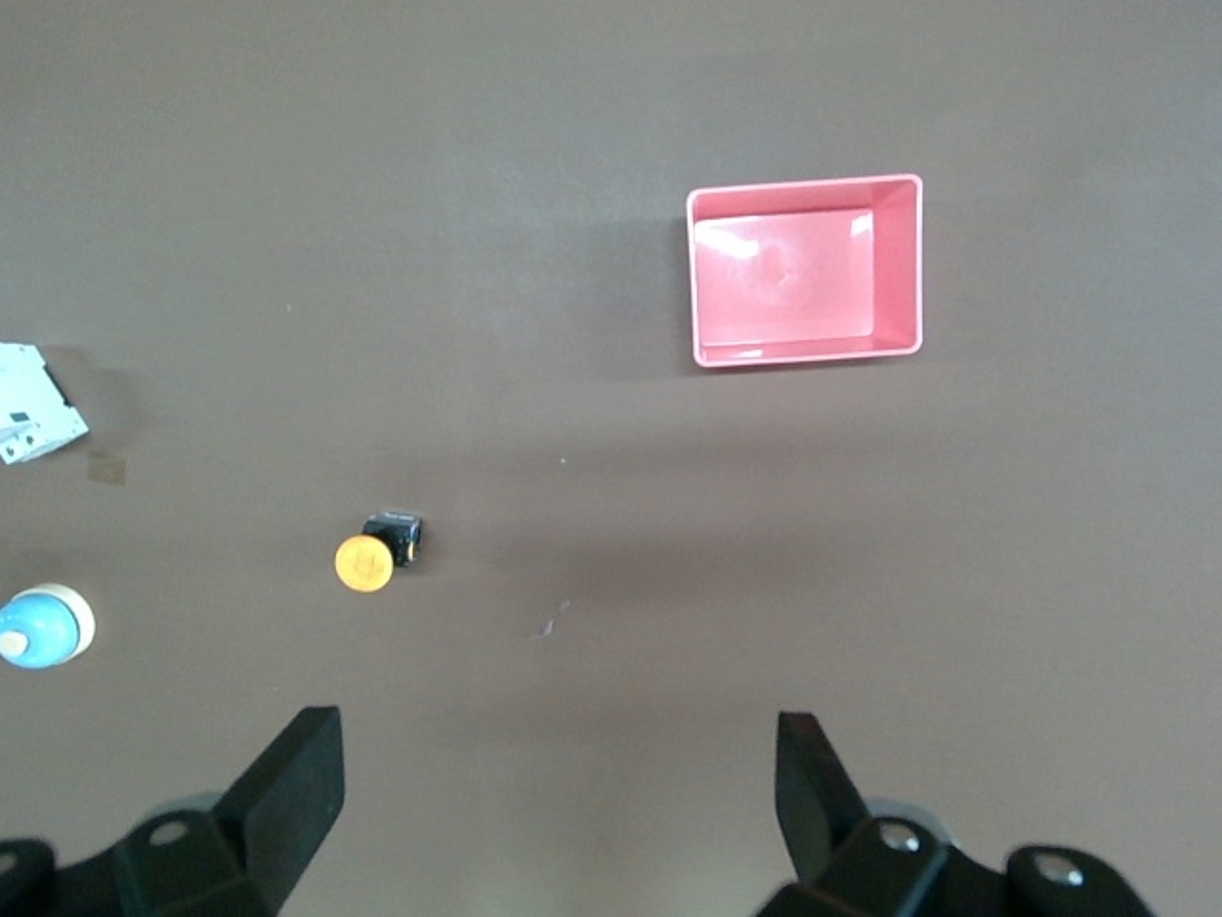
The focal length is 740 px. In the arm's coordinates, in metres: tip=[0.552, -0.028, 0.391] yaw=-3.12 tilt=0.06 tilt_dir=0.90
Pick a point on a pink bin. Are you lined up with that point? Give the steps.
Pink bin: at (804, 266)
Where the gripper would land: (615, 456)
Error right in the picture ≈ 0.136 m
Error up in the picture ≈ 0.138 m
Picture right, in the arm's axes = (cos(yaw), sin(yaw)) = (cos(-3.12), sin(-3.12)) = (-1.000, -0.022)
Picture up, in the arm's axes = (-sin(yaw), cos(yaw)) = (0.022, -1.000)
Move = error right * picture right + error up * picture up = 0.136 * (-1.000, -0.022) + 0.138 * (0.022, -1.000) = (-0.133, -0.141) m
Target = tip + move = (0.552, -0.028) + (-0.133, -0.141) = (0.419, -0.169) m
Distance to move = sqrt((-0.133)^2 + (-0.141)^2) = 0.194 m
Lined up (within 0.02 m)? 0.194 >= 0.02, so no
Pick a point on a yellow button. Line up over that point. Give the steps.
Yellow button: at (363, 558)
Where the gripper would land: (615, 456)
Error right in the picture ≈ -0.167 m
Error up in the picture ≈ -0.057 m
Picture right, in the arm's axes = (cos(yaw), sin(yaw)) = (cos(-3.12), sin(-3.12)) = (-1.000, -0.022)
Picture up, in the arm's axes = (-sin(yaw), cos(yaw)) = (0.022, -1.000)
Move = error right * picture right + error up * picture up = -0.167 * (-1.000, -0.022) + (-0.057) * (0.022, -1.000) = (0.166, 0.061) m
Target = tip + move = (0.552, -0.028) + (0.166, 0.061) = (0.718, 0.033) m
Distance to move = sqrt(0.166^2 + 0.061^2) = 0.177 m
Lined up before moving (within 0.02 m)? 0.177 >= 0.02, so no
